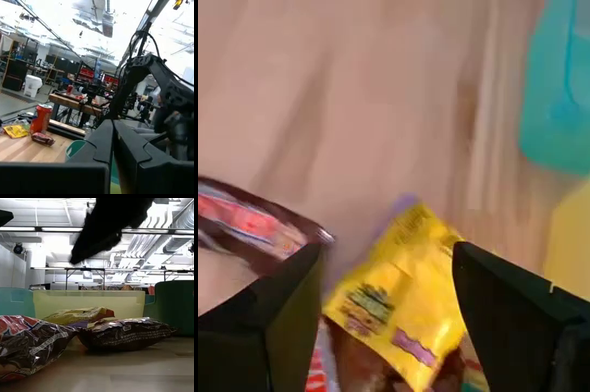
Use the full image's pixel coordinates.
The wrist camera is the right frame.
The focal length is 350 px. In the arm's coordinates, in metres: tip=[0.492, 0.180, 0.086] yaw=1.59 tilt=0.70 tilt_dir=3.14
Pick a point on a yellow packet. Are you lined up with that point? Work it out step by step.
Yellow packet: pixel (396, 294)
Going straight down, the gripper lands at: (380, 278)
Gap right in the image ≈ 0.008 m
Gap up in the image ≈ -0.007 m
Image right, in the arm's axes = (cos(yaw), sin(yaw)) = (cos(1.59), sin(1.59)) = (-0.019, 1.000)
Image up, in the arm's axes = (-sin(yaw), cos(yaw)) = (-1.000, -0.019)
Move = gap right × image right + gap up × image up = 0.008 × (-0.019, 1.000) + (-0.007) × (-1.000, -0.019) = (0.007, 0.008) m
Target = tip + move = (0.492, 0.180) + (0.007, 0.008) = (0.499, 0.188) m
Distance to move = √(0.007² + 0.008²) = 0.011 m
Lined up (within 0.02 m)? 0.011 < 0.02, so yes
